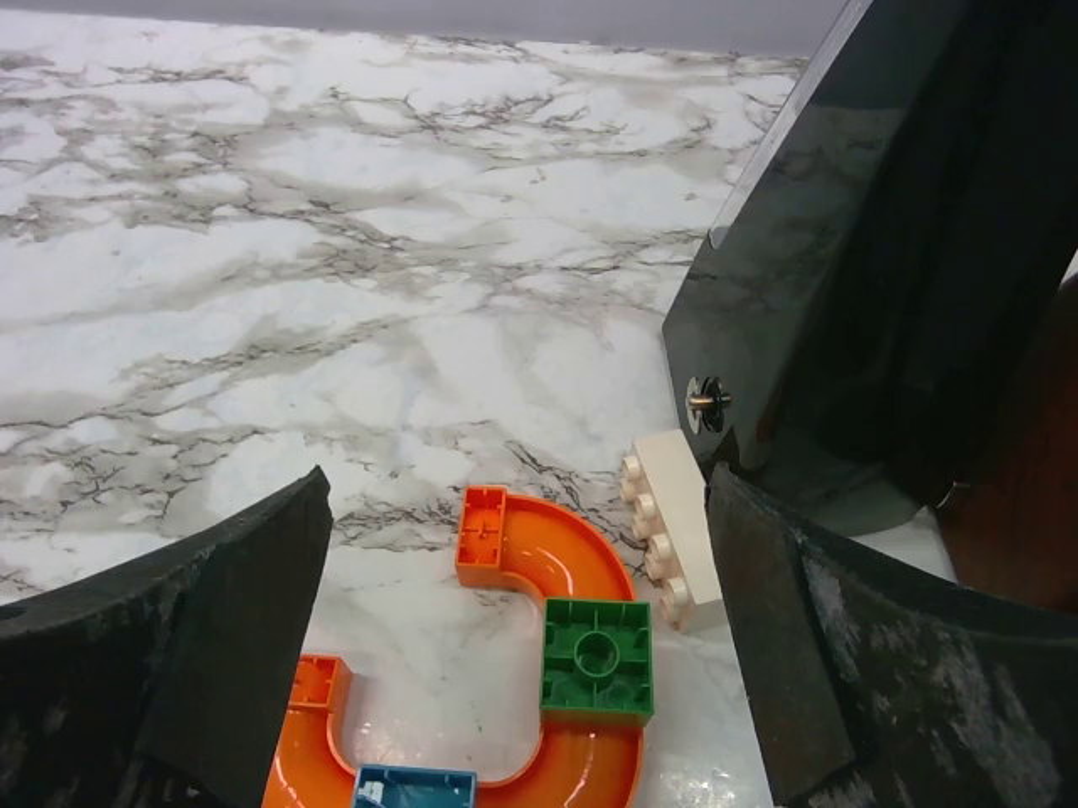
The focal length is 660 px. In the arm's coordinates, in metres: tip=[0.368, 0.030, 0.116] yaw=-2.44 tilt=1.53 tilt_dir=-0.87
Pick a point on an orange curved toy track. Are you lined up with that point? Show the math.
Orange curved toy track: pixel (593, 765)
Going straight down, the gripper lands at: (527, 644)
Offset right in the image: about 0.020 m
Offset up in the image: about -0.041 m
Image right, in the arm's axes = (cos(yaw), sin(yaw)) = (cos(-2.44), sin(-2.44)) = (-0.764, -0.645)
Image up, in the arm's axes = (-sin(yaw), cos(yaw)) = (0.645, -0.764)
Move = offset right * image right + offset up * image up = 0.020 * (-0.764, -0.645) + (-0.041) * (0.645, -0.764) = (-0.042, 0.018) m
New position = tip + move = (0.368, 0.030) + (-0.042, 0.018) = (0.326, 0.048) m
Distance to move = sqrt((-0.042)^2 + 0.018^2) = 0.046 m
Lined up (within 0.02 m)? 0.046 >= 0.02, so no
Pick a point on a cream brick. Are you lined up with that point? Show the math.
Cream brick: pixel (674, 531)
Going straight down, the gripper lands at: (527, 644)
Offset right in the image: about 0.050 m
Offset up in the image: about 0.026 m
Image right, in the arm's axes = (cos(yaw), sin(yaw)) = (cos(-2.44), sin(-2.44)) = (-0.764, -0.645)
Image up, in the arm's axes = (-sin(yaw), cos(yaw)) = (0.645, -0.764)
Move = offset right * image right + offset up * image up = 0.050 * (-0.764, -0.645) + 0.026 * (0.645, -0.764) = (-0.021, -0.052) m
New position = tip + move = (0.368, 0.030) + (-0.021, -0.052) = (0.347, -0.022) m
Distance to move = sqrt((-0.021)^2 + (-0.052)^2) = 0.056 m
Lined up (within 0.02 m)? 0.056 >= 0.02, so no
